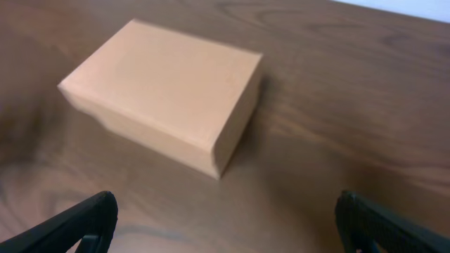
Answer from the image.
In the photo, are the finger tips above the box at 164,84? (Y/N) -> N.
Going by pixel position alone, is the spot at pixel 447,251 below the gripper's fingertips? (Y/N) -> Y.
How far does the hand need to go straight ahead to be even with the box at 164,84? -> 0.174 m more.
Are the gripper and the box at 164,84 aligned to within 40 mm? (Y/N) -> N
